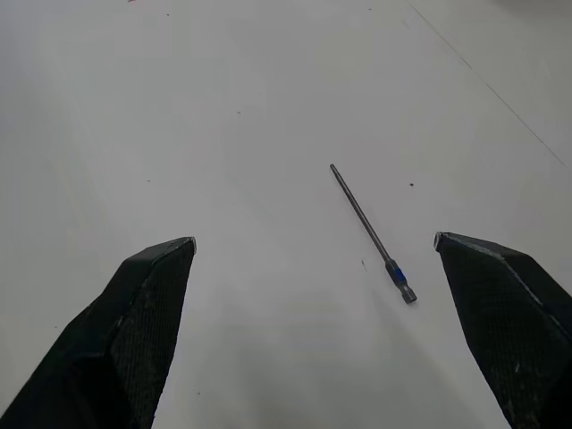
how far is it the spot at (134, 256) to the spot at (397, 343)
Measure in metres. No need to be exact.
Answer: 0.15 m
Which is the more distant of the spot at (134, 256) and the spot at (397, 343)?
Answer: The spot at (397, 343)
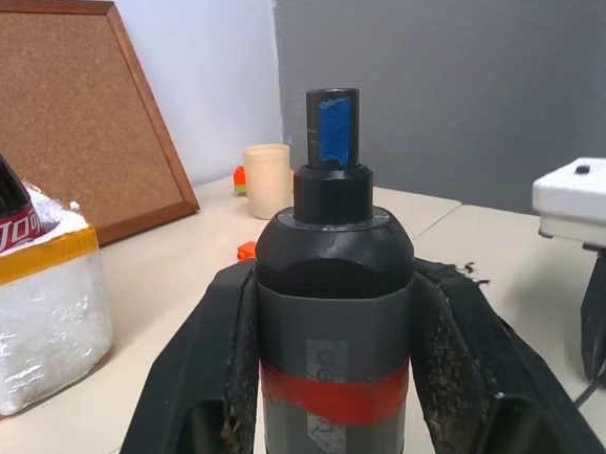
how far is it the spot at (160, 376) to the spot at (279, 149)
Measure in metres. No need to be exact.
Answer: 0.49 m
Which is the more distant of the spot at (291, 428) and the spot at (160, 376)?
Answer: The spot at (291, 428)
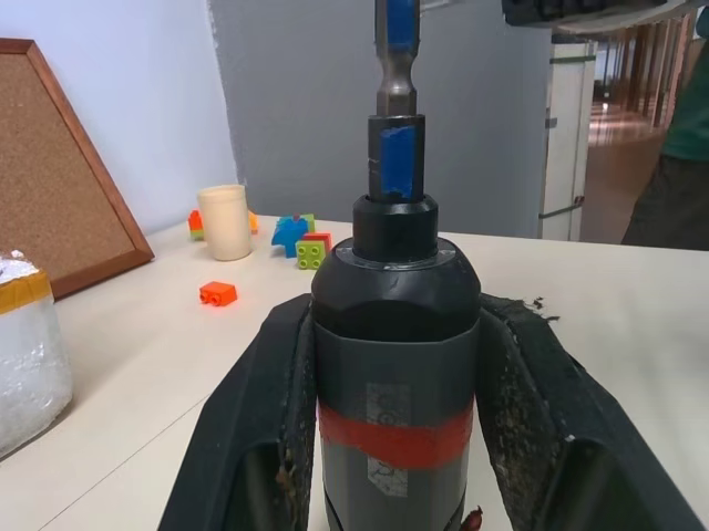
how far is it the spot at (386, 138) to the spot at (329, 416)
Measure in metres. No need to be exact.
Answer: 0.05 m
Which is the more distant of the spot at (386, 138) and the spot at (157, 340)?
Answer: The spot at (157, 340)
